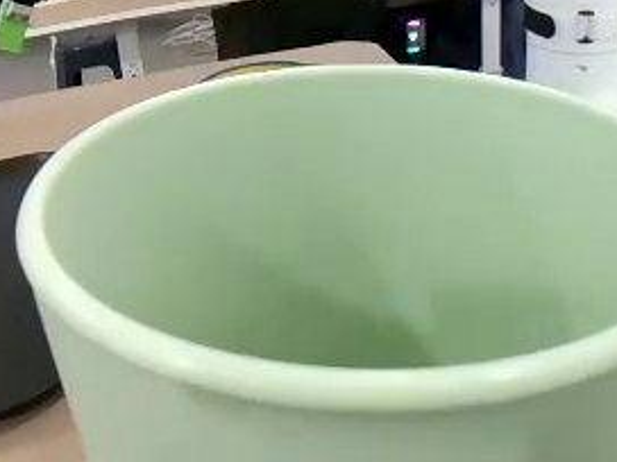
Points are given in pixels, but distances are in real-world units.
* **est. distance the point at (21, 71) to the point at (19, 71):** 0.020 metres
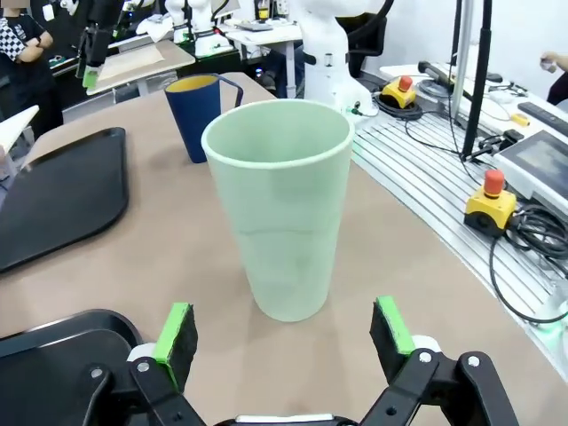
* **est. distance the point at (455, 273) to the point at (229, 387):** 0.231 metres
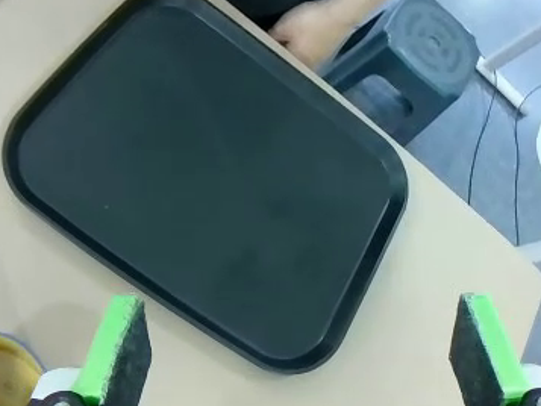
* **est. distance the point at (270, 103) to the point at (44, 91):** 0.216 metres
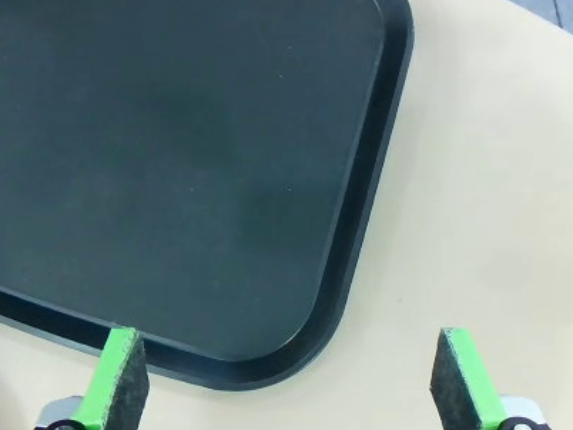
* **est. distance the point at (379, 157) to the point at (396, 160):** 0.023 metres
